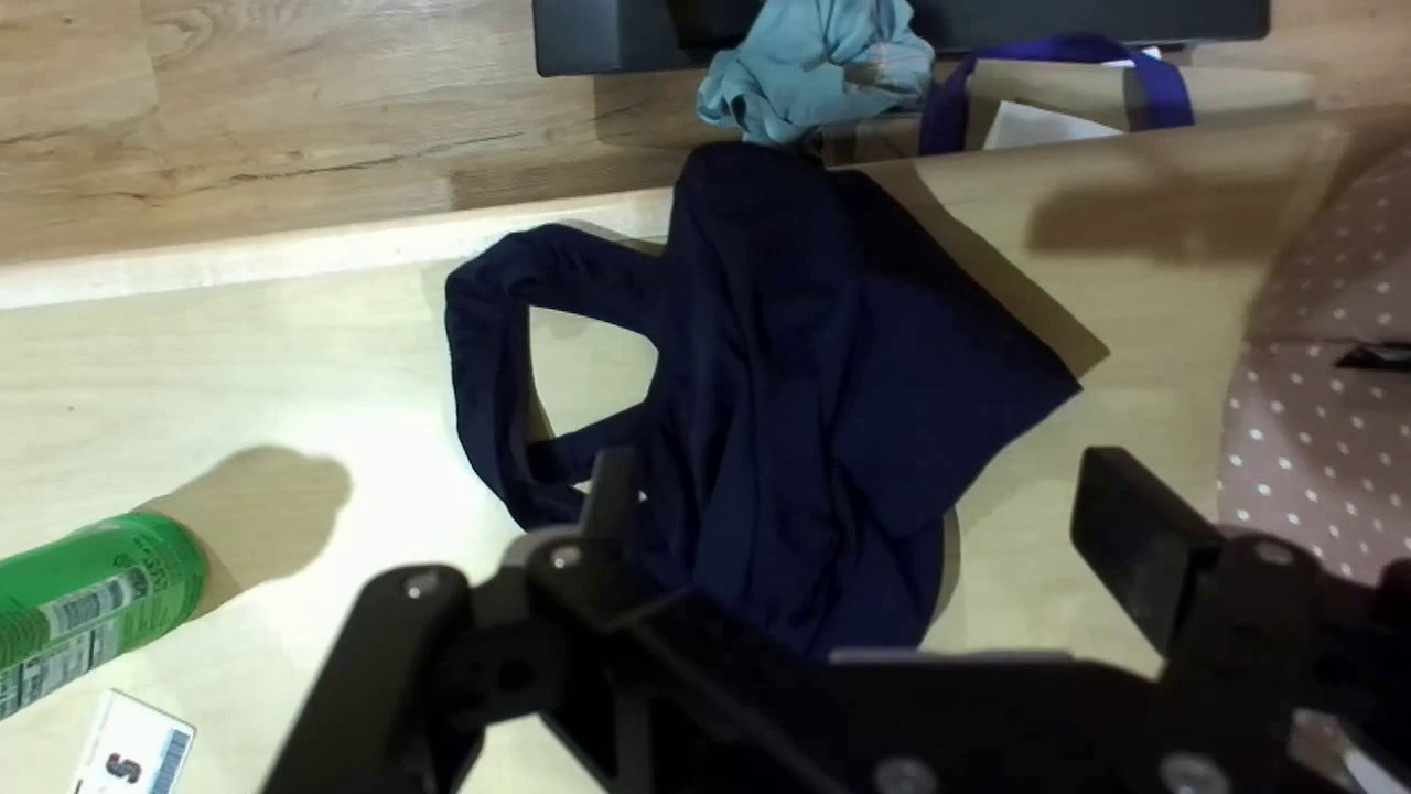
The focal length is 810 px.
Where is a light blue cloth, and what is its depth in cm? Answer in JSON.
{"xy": [822, 71], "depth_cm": 61.5}
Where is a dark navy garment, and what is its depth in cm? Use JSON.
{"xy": [771, 386], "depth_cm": 34.3}
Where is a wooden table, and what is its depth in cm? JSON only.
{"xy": [363, 363], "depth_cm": 42.3}
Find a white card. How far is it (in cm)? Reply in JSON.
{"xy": [132, 751], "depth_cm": 44.8}
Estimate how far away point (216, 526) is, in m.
0.43
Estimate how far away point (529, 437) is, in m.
0.42
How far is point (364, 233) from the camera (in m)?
0.42
